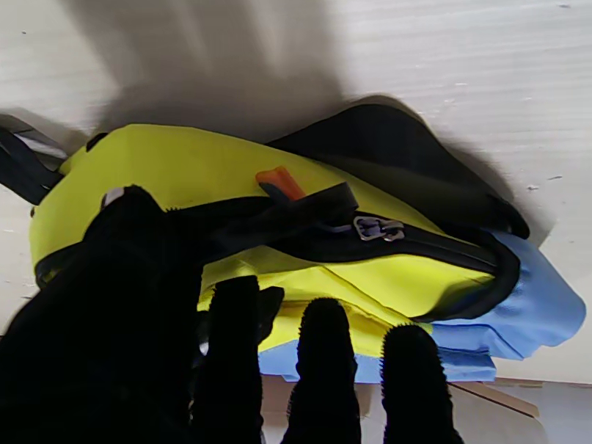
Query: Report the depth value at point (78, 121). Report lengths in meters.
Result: 0.205 m.
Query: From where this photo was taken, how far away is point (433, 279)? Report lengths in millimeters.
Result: 191 mm.
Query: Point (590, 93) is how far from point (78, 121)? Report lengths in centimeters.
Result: 23.7 cm.
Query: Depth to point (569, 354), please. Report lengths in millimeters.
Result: 499 mm.
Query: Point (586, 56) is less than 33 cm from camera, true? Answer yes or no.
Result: Yes.
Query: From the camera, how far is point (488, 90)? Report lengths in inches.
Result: 7.2 in.
